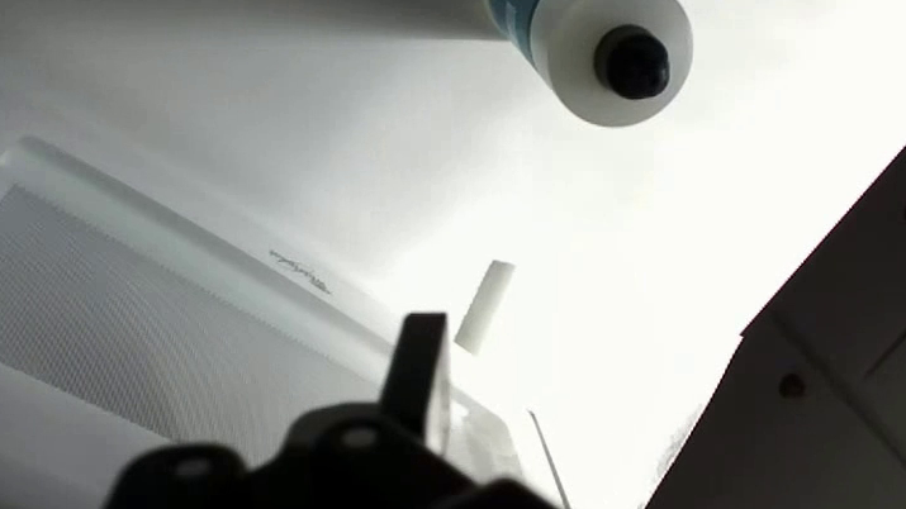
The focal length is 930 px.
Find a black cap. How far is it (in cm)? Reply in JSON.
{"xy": [634, 63], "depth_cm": 35.6}
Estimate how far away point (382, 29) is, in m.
0.525
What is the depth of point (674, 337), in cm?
64.7
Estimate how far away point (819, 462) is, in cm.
103.8
